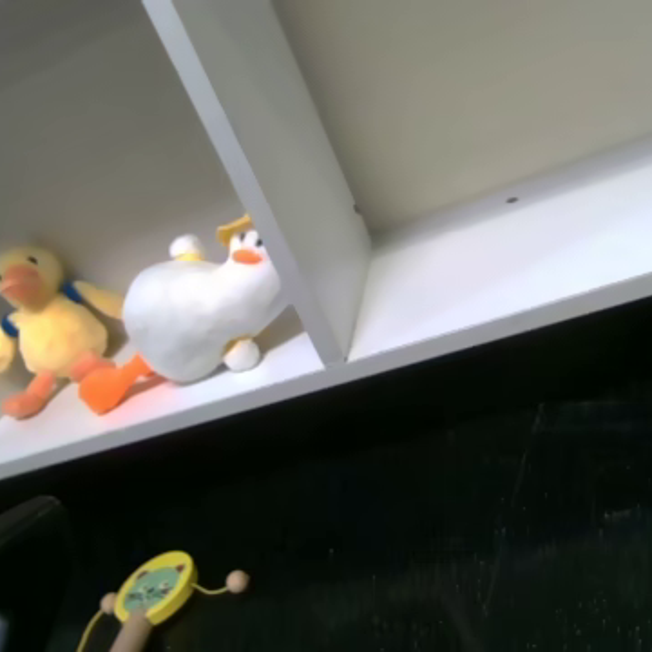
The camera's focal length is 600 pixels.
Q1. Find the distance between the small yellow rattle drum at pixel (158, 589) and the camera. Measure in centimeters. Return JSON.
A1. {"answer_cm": 34.0}

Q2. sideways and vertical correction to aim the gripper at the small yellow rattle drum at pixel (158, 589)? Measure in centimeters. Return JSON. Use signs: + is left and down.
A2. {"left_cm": 11.6, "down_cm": 21.5}

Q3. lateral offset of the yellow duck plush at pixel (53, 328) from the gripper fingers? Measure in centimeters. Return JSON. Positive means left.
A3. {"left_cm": 23.4}

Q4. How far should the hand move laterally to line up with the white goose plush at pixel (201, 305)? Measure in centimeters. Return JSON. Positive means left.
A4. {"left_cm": 9.3}

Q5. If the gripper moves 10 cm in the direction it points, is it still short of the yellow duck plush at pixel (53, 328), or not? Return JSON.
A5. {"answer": true}

